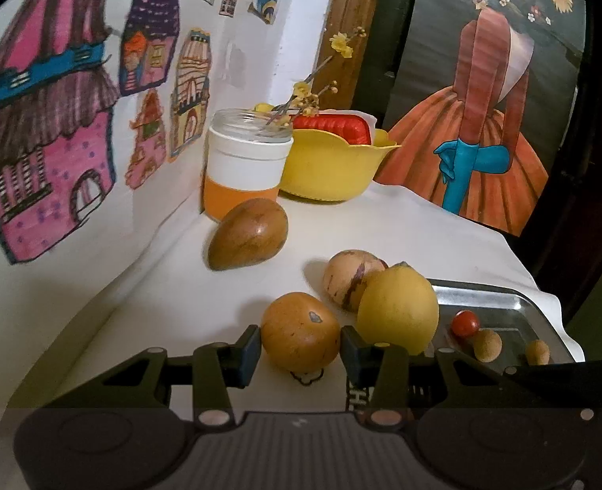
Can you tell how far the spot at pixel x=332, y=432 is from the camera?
around 52 millimetres
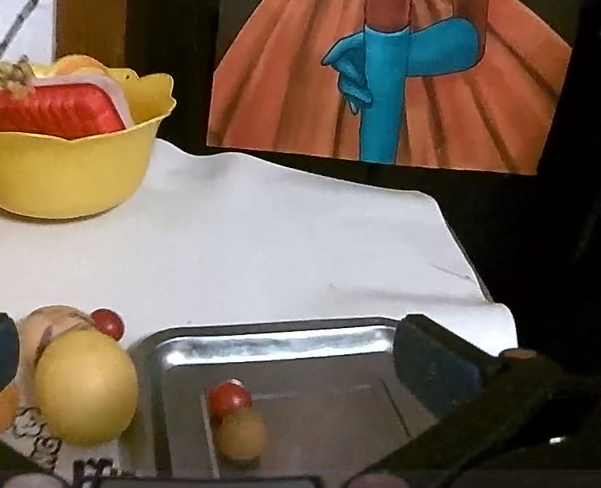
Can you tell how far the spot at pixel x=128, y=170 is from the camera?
around 473 millimetres
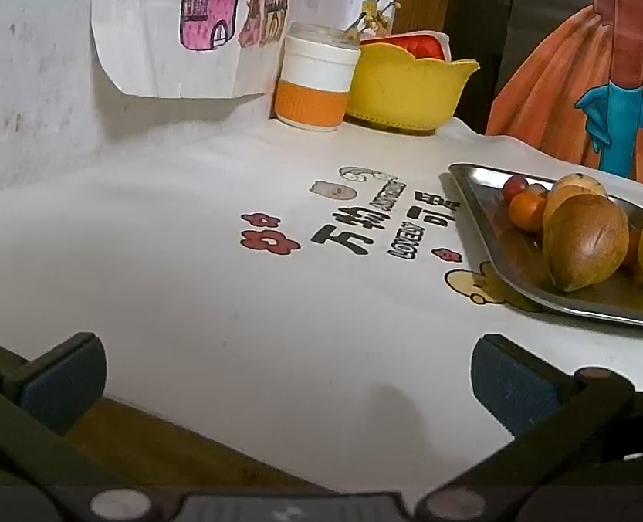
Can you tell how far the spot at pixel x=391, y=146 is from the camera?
around 602 millimetres
